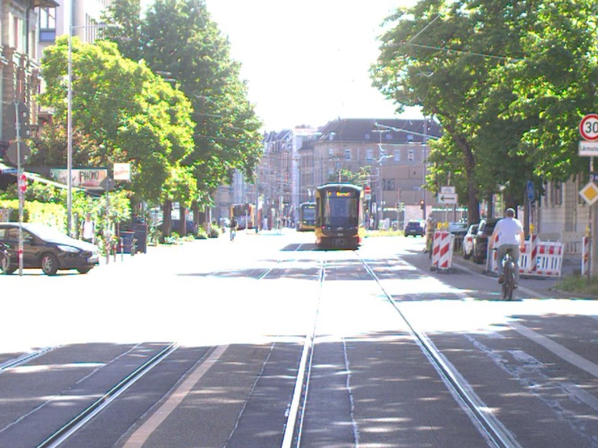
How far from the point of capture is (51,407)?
18.1 m

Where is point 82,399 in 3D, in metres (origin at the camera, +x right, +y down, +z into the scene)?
(-1.79, 1.44, 18.87)

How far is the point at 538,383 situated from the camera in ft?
70.0

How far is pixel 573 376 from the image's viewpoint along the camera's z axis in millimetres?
22196

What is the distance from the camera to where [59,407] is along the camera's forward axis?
59.4 ft

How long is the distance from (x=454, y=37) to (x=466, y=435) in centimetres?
5847

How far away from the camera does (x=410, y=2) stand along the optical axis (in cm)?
7960

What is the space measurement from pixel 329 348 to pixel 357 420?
399 inches

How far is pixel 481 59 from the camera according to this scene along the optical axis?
7110 cm

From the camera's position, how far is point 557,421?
1759 centimetres

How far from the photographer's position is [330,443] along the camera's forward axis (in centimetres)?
1556

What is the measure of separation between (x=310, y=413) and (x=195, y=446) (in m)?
2.74

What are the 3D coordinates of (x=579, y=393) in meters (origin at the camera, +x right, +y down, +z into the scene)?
(2.50, 1.50, 20.32)

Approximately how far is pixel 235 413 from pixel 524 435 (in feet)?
8.25

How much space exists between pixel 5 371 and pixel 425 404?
507 cm

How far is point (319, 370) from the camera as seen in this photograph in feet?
76.6

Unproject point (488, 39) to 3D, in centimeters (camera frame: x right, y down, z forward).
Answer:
(616, -594, 7389)

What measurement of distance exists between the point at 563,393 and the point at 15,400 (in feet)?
16.3
